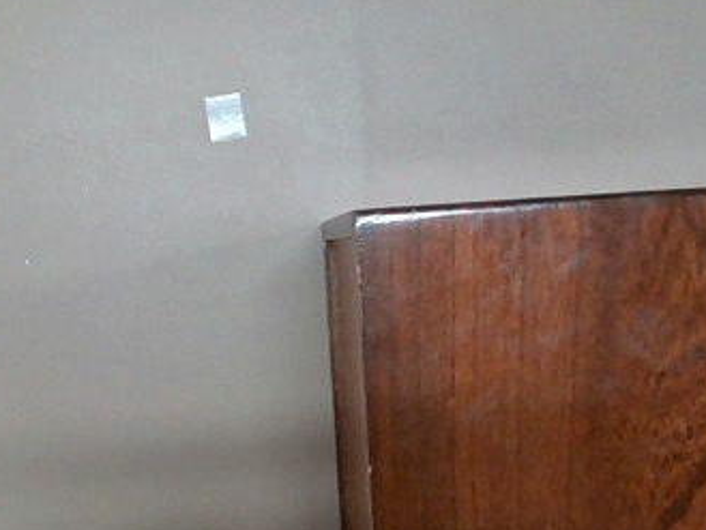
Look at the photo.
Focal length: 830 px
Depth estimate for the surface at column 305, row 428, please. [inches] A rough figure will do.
About 22 inches.
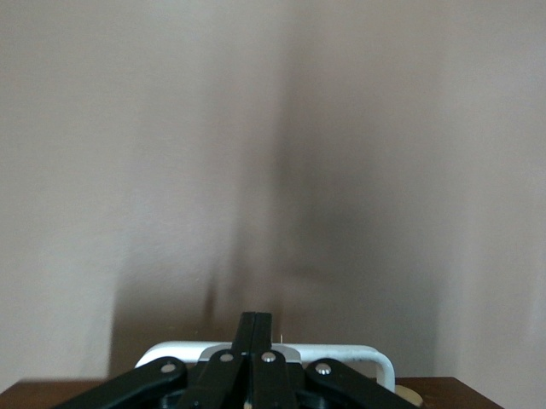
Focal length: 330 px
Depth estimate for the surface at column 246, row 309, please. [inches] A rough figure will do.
About 14 inches.
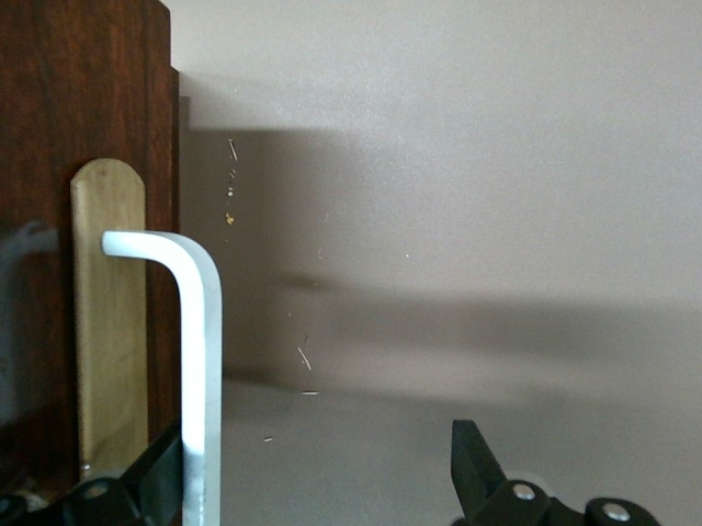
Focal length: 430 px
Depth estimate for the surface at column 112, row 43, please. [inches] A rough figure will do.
About 6 inches.
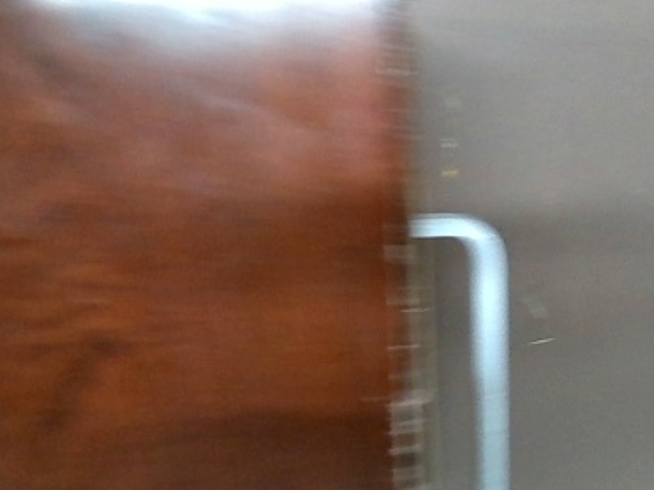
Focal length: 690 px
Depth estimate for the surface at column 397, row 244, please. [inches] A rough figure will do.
About 9 inches.
